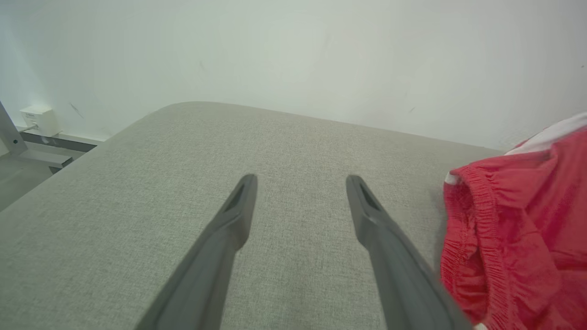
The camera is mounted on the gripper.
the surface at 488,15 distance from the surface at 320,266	67.3 cm
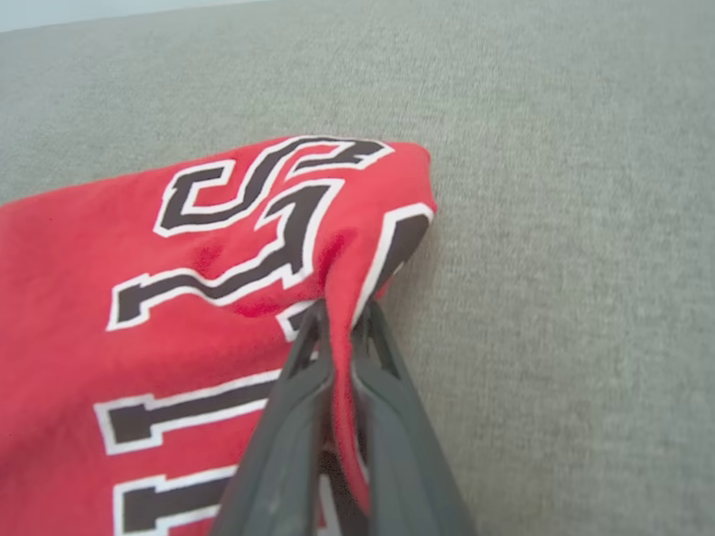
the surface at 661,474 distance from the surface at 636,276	5.6 cm
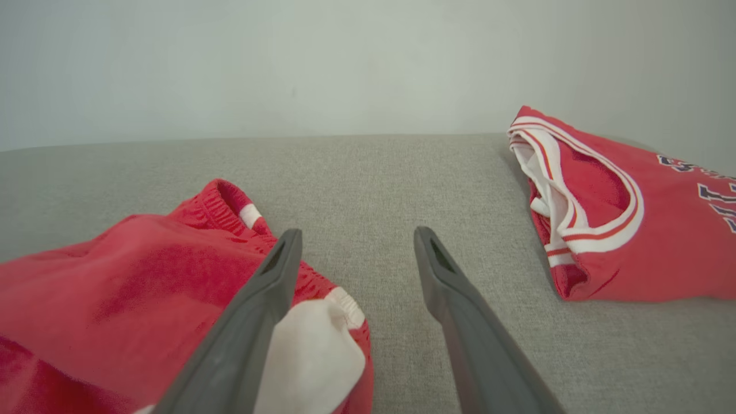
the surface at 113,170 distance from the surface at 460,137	41.0 cm
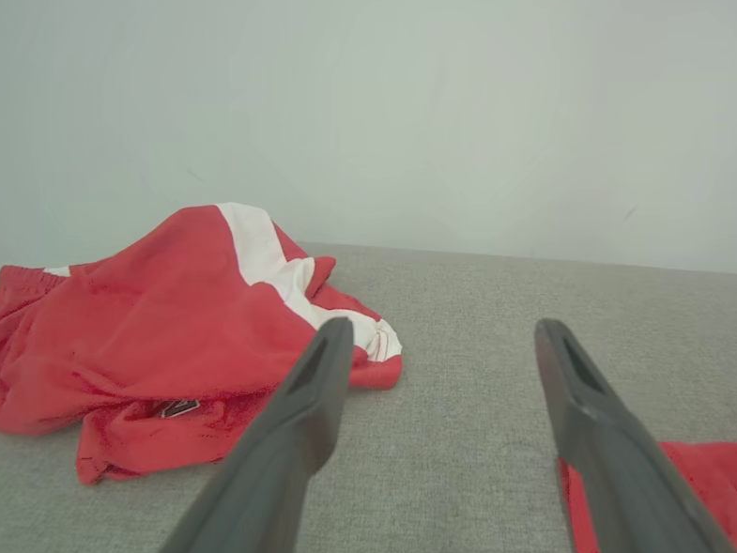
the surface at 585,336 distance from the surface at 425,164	34.8 cm
